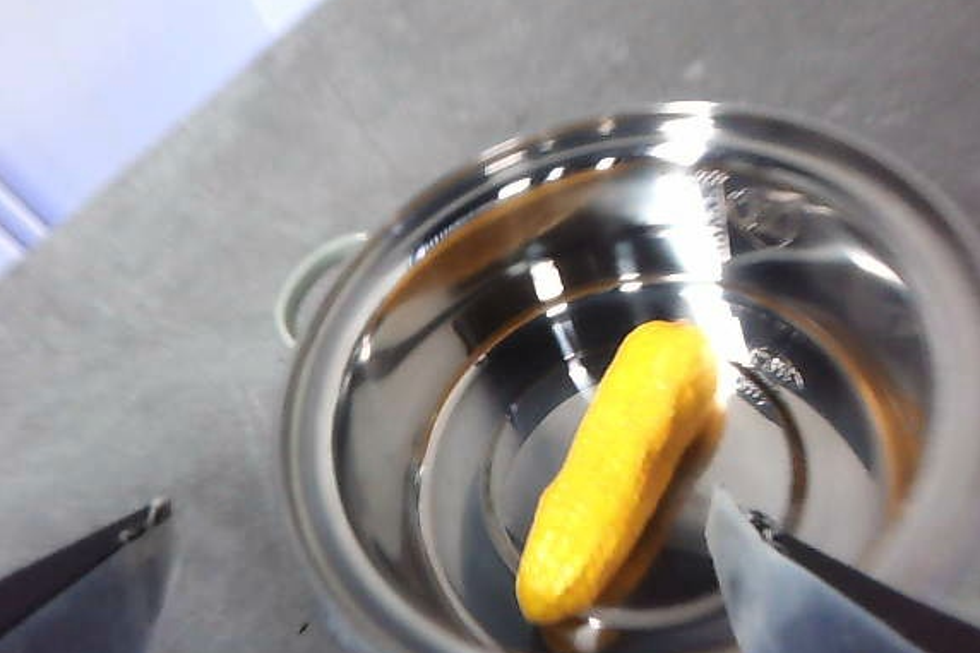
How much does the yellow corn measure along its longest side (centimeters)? 12.7
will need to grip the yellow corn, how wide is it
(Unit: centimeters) 4.0
